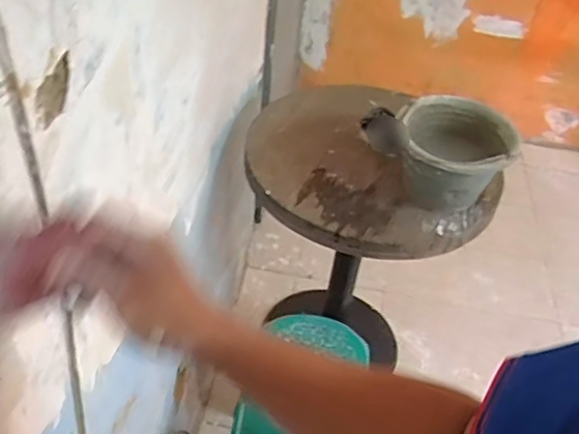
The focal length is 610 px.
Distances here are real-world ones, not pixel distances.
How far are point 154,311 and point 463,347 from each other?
5.743 ft

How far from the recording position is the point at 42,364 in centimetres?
67.0

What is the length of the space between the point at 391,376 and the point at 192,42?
0.737m

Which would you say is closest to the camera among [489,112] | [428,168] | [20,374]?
[20,374]

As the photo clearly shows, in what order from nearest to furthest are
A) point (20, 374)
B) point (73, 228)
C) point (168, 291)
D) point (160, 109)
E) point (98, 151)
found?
point (73, 228), point (168, 291), point (20, 374), point (98, 151), point (160, 109)

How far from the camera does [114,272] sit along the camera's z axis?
0.435 metres

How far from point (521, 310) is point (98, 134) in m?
1.826

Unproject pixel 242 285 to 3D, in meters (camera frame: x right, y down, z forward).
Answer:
(-0.164, 0.240, 2.129)

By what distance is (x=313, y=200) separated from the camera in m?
1.292

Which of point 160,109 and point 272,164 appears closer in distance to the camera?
point 160,109

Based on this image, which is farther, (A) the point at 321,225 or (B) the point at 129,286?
(A) the point at 321,225

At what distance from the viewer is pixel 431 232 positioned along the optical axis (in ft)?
4.080

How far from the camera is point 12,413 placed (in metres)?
0.618

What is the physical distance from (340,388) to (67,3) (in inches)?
16.41

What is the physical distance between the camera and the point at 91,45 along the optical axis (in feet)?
2.036

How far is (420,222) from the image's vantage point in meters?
1.252

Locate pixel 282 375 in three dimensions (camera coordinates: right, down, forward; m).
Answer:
(-0.006, 0.123, 0.471)

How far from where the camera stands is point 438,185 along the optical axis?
1.230 metres

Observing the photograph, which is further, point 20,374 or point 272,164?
point 272,164

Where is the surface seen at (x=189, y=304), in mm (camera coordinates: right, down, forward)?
(-77, 67, 468)

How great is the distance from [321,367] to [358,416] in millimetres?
47

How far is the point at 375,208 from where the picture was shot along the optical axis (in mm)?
1297

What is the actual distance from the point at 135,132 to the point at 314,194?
0.554 meters
